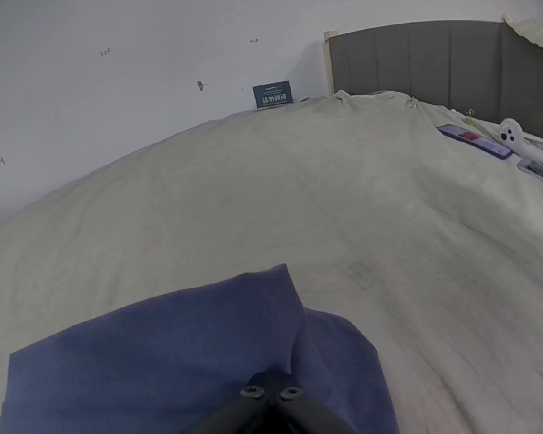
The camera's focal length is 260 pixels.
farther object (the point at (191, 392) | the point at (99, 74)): the point at (99, 74)
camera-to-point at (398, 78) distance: 724 millimeters
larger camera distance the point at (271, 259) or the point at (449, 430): the point at (271, 259)
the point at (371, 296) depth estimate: 175 millimeters
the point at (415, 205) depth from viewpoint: 268 millimeters
